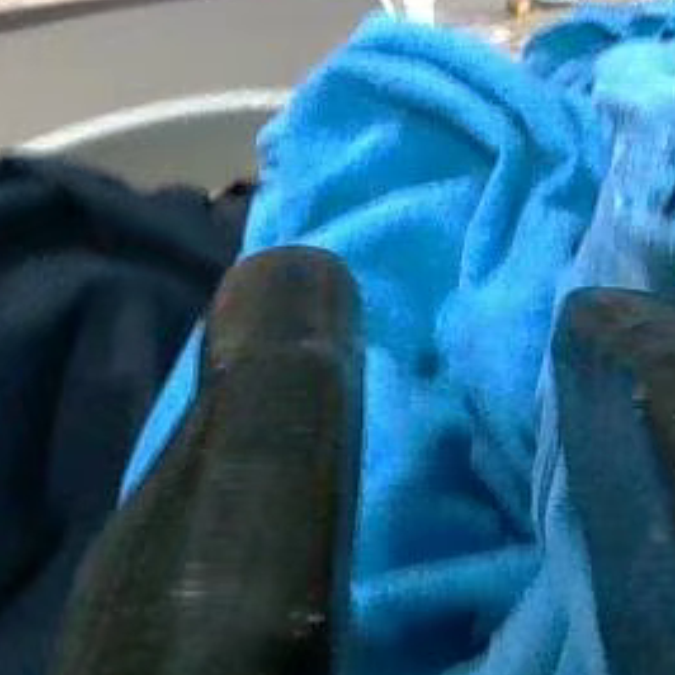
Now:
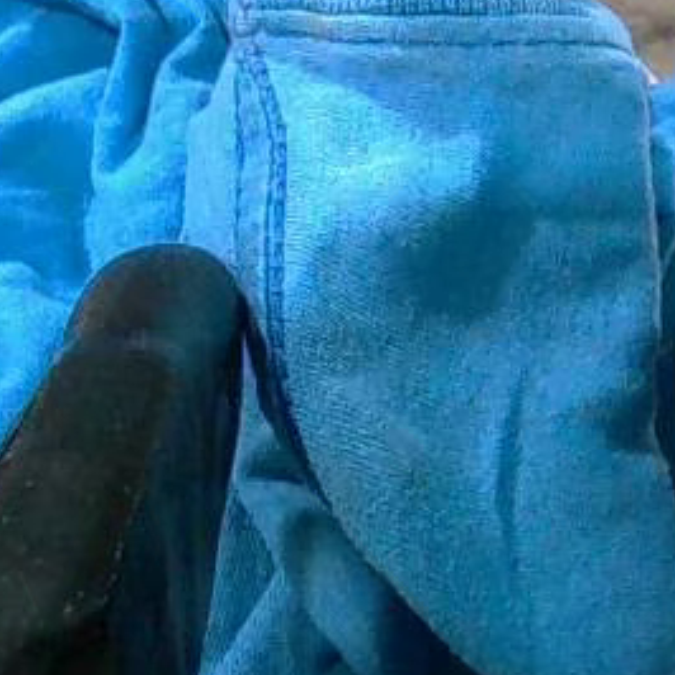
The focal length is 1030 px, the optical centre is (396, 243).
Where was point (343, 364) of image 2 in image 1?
out of view
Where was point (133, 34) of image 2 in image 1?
[510, 161]
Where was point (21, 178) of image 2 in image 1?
[390, 273]
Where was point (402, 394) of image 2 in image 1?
out of view
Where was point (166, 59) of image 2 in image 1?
[537, 188]
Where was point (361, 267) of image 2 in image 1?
out of view
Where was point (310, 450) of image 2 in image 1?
out of view
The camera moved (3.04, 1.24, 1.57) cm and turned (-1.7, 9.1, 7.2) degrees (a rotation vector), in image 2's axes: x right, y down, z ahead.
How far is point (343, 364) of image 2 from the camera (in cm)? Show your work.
Match in image 1: out of view, so can't triangulate
Depth by eye: about 9.3 cm
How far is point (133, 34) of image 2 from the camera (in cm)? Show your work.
Match in image 1: (510, 161)
Lens distortion: small
Corrected for the turn = (510, 161) rotated by (1.7, -9.1, -7.2) degrees = (333, 127)
Disparity in x = 333 - 133 = 200 px
Pixels from centre = 333 - 396 = -63 px
Depth = (focal length * move right - pixels from centre * move ahead) / disparity = (1030 * 3.04 - (-63) * 1.57) / 200 = (3131.2 - (-98.91)) / 200 = 3230.11 / 200 = 16.2 cm
